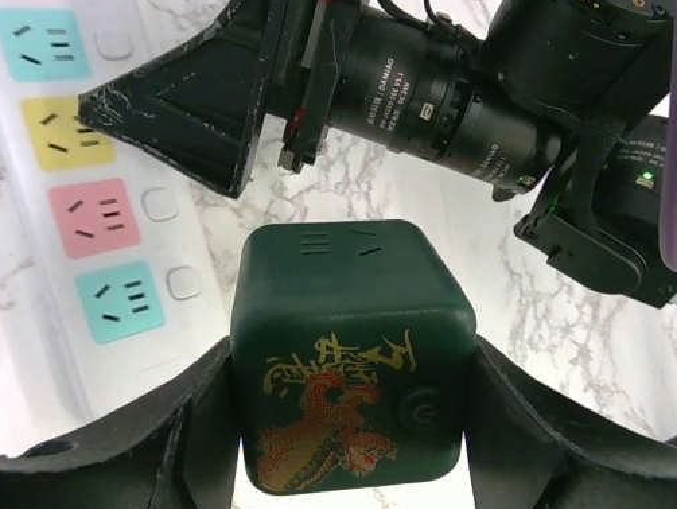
**Question:** If you measured straight from the spot at (584, 439) to the spot at (436, 302) with a ruler, what would you get? Use a full sentence.
**Answer:** In the real scene, the spot at (584, 439) and the spot at (436, 302) are separated by 4.6 cm, point to point.

**Question:** Which of the two, the spot at (74, 315) or the spot at (314, 354), is further from the camera? Use a full sentence.
**Answer:** In this photo, of the spot at (74, 315) and the spot at (314, 354), the more distant one is the spot at (74, 315).

**Question:** camera to the spot at (400, 356) longer than camera to the spot at (189, 430)?
**Answer:** Yes.

**Question:** Please report the distance between the lens and the spot at (584, 439). Use a full sentence.
**Answer:** From where the picture was taken, the spot at (584, 439) is about 7.3 cm away.

**Question:** Is the spot at (436, 302) more than 7 cm from where the picture was taken?
**Answer:** Yes.

